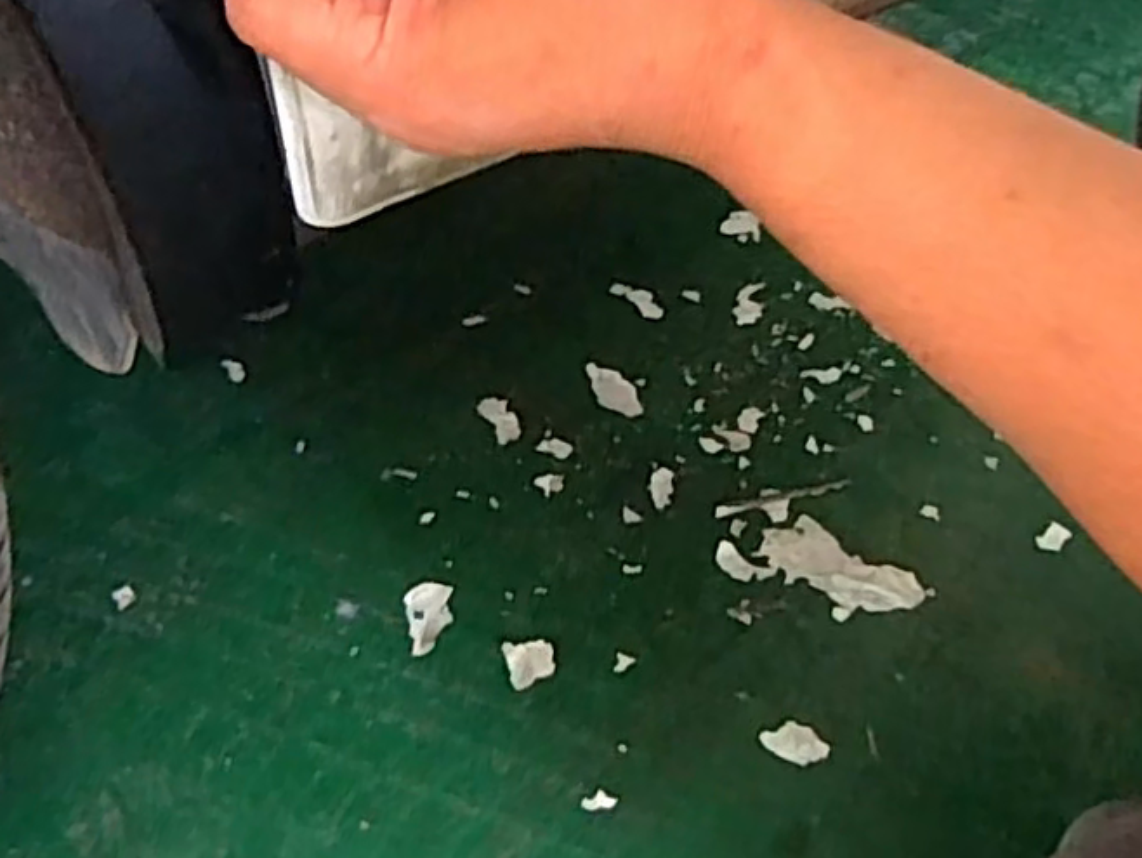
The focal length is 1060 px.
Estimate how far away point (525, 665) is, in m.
0.650
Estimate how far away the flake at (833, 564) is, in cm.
69.5
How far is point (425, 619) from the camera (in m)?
0.670
